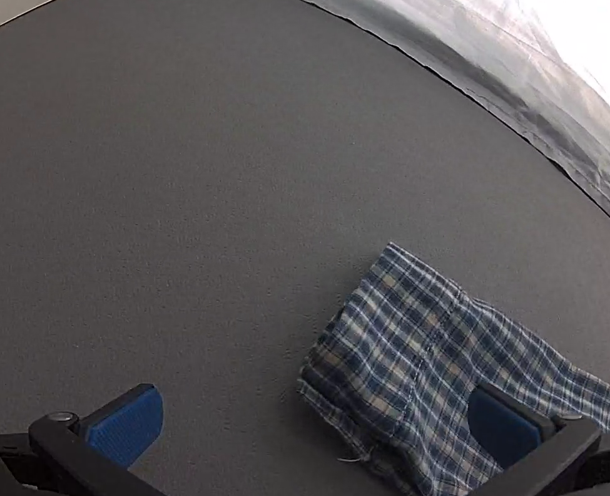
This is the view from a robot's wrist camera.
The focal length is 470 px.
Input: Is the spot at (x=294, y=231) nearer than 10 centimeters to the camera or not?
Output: No
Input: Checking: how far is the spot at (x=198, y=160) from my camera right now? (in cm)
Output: 24.8 centimeters
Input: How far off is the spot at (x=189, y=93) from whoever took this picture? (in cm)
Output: 27.6 centimeters
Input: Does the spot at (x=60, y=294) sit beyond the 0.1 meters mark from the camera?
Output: Yes
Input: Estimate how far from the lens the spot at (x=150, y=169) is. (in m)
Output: 0.237 meters
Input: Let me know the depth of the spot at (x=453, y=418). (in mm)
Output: 198 millimeters
